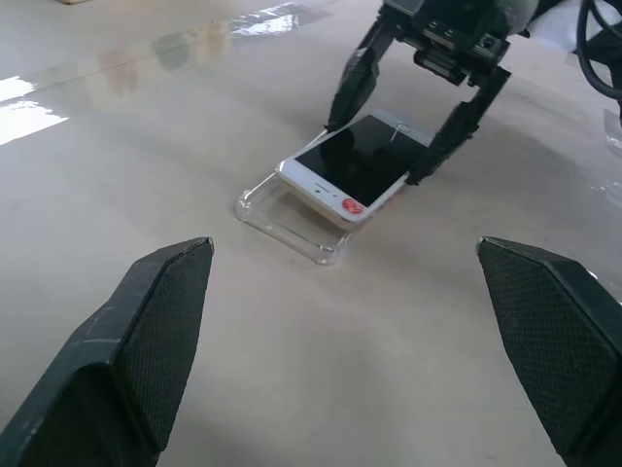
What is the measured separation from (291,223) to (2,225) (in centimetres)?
11.8

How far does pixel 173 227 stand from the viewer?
168mm

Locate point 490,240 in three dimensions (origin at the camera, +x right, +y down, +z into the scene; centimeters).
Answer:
(4.6, 0.2, 9.7)

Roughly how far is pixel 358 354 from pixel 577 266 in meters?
0.09

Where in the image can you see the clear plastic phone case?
[292,215]

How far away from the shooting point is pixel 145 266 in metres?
0.07

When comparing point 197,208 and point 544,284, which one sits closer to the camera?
point 544,284

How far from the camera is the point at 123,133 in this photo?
0.20m

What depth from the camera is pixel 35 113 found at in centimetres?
20.3

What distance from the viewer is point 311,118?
25.9 centimetres

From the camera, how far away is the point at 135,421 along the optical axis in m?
0.06

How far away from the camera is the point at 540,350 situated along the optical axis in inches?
2.89

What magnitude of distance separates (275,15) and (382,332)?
0.36 m

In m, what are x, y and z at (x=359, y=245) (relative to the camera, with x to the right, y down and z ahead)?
(0.023, 0.005, 0.186)

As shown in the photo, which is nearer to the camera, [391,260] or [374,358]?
[374,358]

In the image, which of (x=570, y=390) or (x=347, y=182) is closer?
(x=570, y=390)

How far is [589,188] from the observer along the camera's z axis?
0.911ft

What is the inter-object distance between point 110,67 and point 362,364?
246 mm
